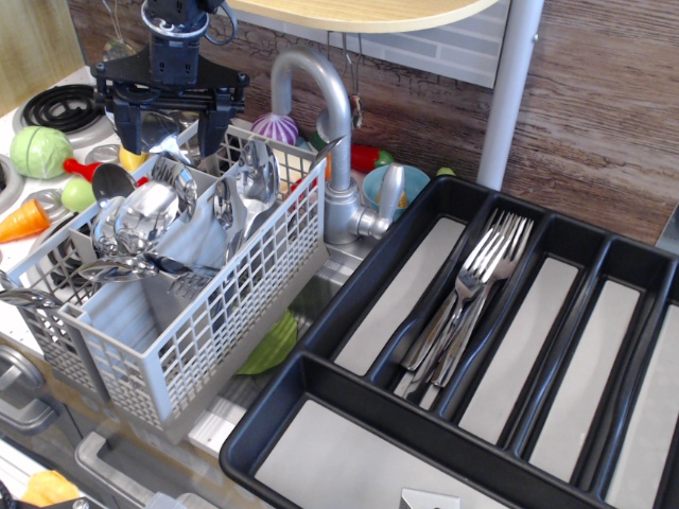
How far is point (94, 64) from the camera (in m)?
0.418
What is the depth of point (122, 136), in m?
0.449
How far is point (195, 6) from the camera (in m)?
0.382
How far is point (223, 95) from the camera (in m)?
0.447
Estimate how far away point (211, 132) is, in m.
0.461
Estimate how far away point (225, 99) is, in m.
0.449
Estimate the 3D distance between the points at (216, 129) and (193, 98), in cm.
2.7
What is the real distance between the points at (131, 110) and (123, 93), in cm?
1.2
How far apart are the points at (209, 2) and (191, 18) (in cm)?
1.5
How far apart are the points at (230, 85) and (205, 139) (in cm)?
5.6
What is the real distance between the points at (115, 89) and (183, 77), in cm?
4.7
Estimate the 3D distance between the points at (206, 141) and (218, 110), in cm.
3.4
